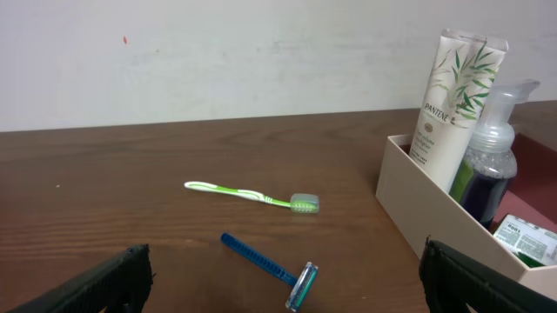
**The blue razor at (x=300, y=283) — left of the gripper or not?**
nope

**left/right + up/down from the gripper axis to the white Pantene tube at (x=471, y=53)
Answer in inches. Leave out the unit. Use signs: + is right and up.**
[6, 2]

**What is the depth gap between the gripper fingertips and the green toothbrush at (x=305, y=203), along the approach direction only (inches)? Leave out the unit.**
9

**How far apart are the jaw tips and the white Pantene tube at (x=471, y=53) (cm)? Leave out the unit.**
25

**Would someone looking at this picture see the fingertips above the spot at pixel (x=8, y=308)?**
yep

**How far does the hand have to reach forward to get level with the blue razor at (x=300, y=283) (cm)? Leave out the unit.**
11

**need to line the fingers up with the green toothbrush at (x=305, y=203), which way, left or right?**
right

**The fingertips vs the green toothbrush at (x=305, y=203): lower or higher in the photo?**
lower

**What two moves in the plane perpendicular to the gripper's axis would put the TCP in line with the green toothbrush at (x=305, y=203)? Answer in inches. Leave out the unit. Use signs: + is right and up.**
[1, -5]

